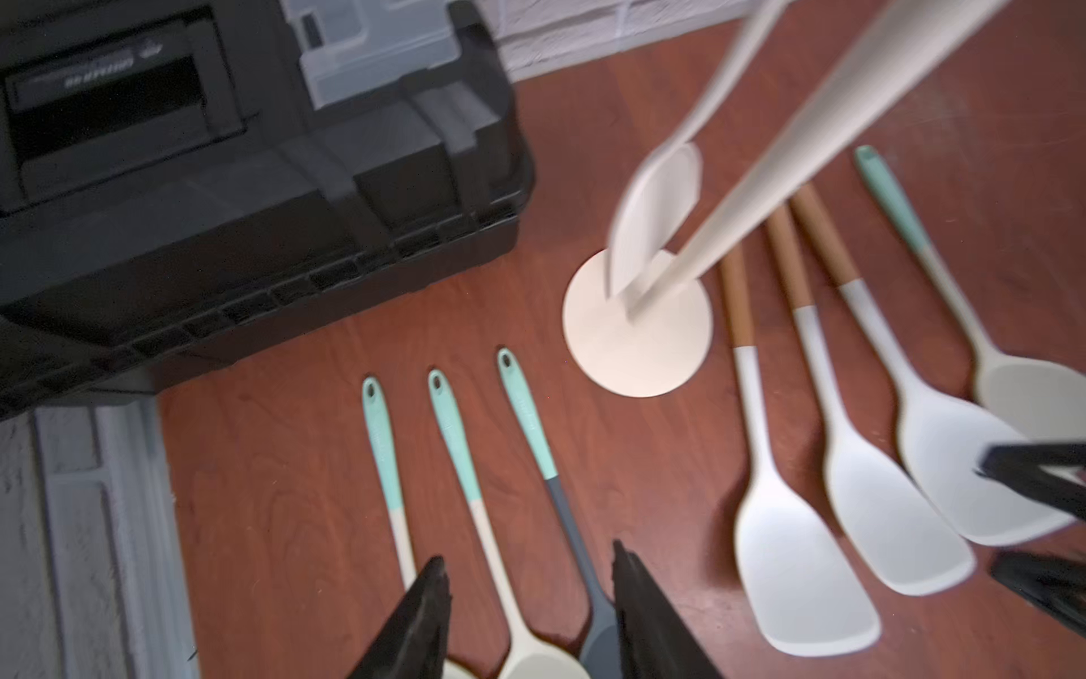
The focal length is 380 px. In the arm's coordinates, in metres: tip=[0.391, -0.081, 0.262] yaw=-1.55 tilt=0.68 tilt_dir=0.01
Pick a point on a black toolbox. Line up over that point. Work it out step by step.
Black toolbox: pixel (212, 213)
Spot straight below the gripper: (531, 472)
Error right in the image ~ -0.166 m
Error up in the image ~ 0.136 m
Image right, in the arm's axes = (cos(yaw), sin(yaw)) = (cos(-1.55), sin(-1.55)) = (0.021, -1.000)
Image up, in the arm's axes = (-sin(yaw), cos(yaw)) = (1.000, 0.021)
Move = error right * image right + error up * image up = -0.166 * (0.021, -1.000) + 0.136 * (1.000, 0.021) = (0.133, 0.169) m
New position = tip + move = (0.391, -0.081) + (0.133, 0.169) = (0.524, 0.088) m
Distance to move = sqrt(0.133**2 + 0.169**2) = 0.215 m
Lined up already (within 0.02 m)? 0.215 >= 0.02, so no
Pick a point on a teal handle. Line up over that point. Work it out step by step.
Teal handle: pixel (518, 392)
Spot straight below the gripper: (531, 472)
Error right in the image ~ -0.013 m
Error up in the image ~ 0.067 m
Image right, in the arm's axes = (cos(yaw), sin(yaw)) = (cos(-1.55), sin(-1.55)) = (0.021, -1.000)
Image up, in the arm's axes = (-sin(yaw), cos(yaw)) = (1.000, 0.021)
Move = error right * image right + error up * image up = -0.013 * (0.021, -1.000) + 0.067 * (1.000, 0.021) = (0.067, 0.014) m
New position = tip + move = (0.391, -0.081) + (0.067, 0.014) = (0.458, -0.067) m
Distance to move = sqrt(0.067**2 + 0.014**2) = 0.068 m
Lined up already (within 0.02 m)? 0.068 >= 0.02, so no
